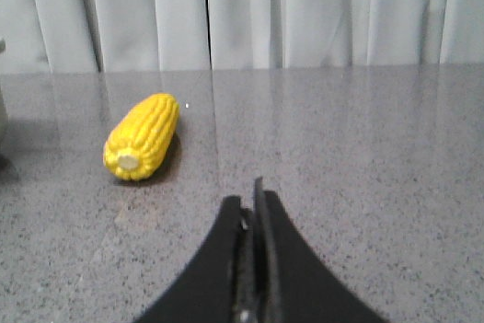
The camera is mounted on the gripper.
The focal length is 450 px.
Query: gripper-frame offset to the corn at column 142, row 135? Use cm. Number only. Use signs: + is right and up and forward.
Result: (-9.0, -8.8, 25.1)
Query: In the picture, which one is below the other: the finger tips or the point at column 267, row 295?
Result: the point at column 267, row 295
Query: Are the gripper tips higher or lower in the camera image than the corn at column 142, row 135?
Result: lower
